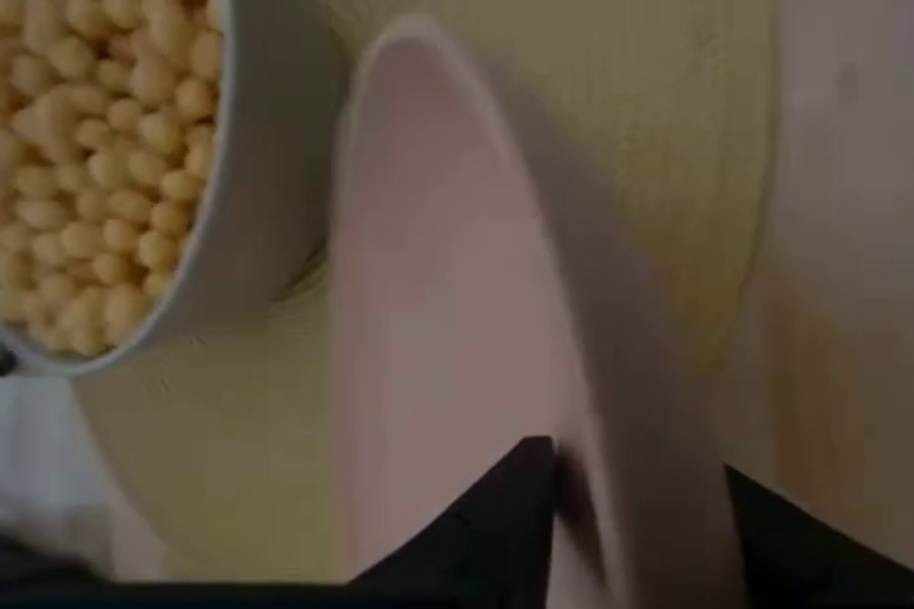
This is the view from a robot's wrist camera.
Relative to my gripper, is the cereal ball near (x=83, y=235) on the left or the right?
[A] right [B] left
[B]
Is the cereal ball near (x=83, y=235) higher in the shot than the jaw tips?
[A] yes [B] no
[A]
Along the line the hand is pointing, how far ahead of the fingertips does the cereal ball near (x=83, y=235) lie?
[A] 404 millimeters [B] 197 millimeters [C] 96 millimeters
[C]
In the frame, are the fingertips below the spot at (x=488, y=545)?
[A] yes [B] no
[B]
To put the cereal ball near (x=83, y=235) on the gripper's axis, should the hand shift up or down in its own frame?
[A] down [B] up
[B]
